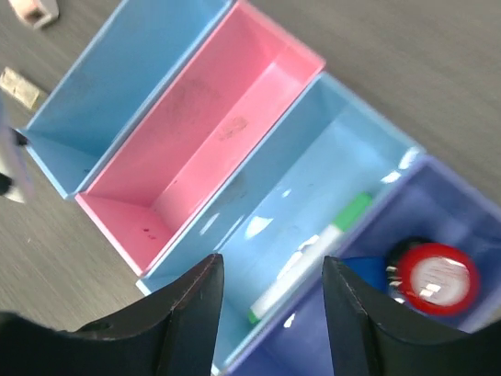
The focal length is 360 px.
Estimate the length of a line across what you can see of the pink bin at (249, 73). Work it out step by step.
Real size ≈ 16.6 cm
Opposite edges: (106, 236), (283, 30)
Size in pixels = √((283 - 106)² + (236 - 30)²) = 272 px
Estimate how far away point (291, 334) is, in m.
0.26
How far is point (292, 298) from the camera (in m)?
0.20
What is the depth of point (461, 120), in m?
0.25
